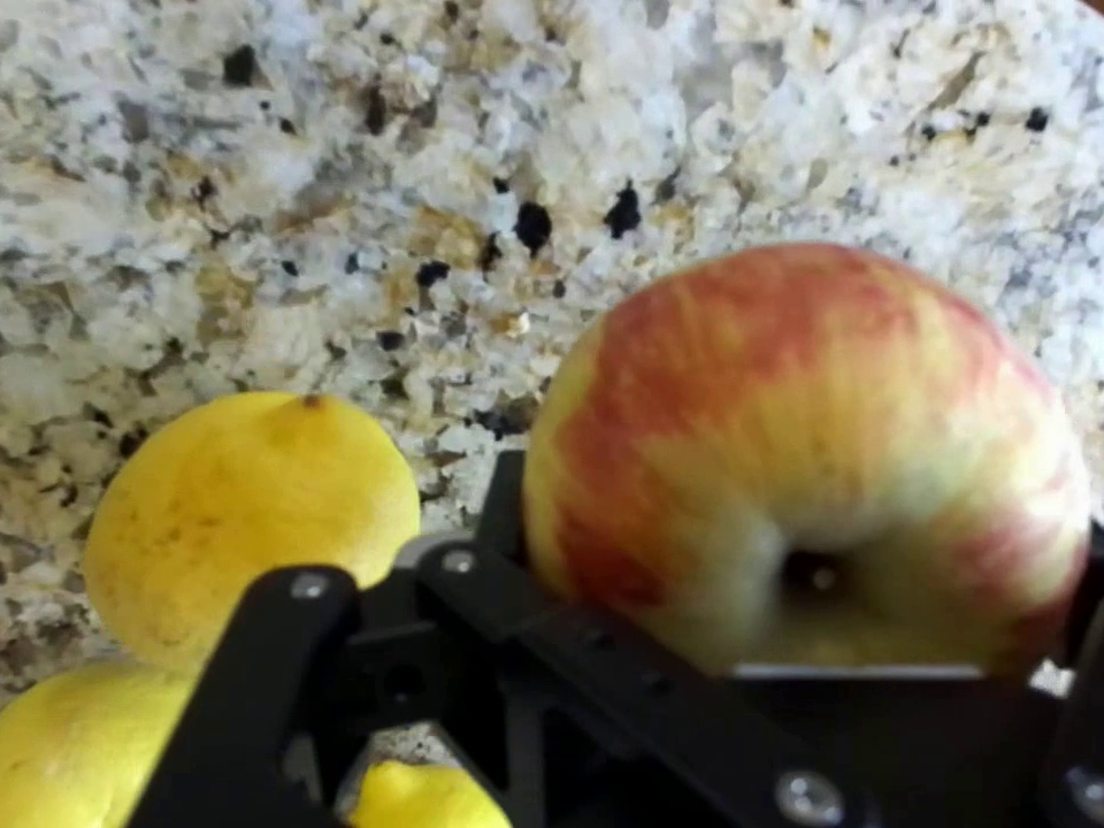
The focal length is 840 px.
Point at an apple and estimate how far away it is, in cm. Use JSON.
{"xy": [814, 381], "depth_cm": 9.9}
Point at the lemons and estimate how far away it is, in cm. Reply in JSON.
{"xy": [250, 518], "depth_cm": 15.9}
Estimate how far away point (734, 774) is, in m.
0.072
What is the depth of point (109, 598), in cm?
16.4
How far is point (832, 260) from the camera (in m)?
0.109
